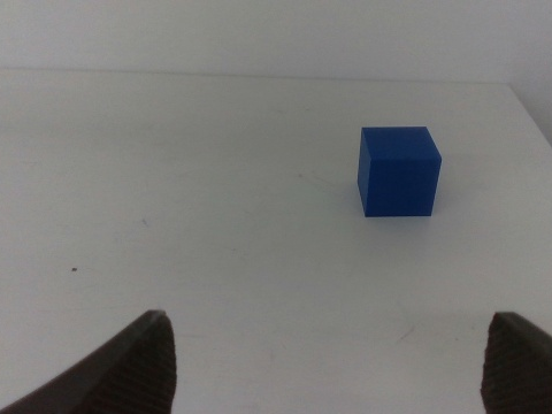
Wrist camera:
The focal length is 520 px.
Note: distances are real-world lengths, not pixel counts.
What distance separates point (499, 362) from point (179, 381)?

20.4 centimeters

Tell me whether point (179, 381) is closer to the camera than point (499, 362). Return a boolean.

false

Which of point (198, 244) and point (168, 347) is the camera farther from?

point (198, 244)

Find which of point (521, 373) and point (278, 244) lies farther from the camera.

point (278, 244)

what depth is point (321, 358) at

28.8 centimeters

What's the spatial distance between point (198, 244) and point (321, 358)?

12.8 centimeters

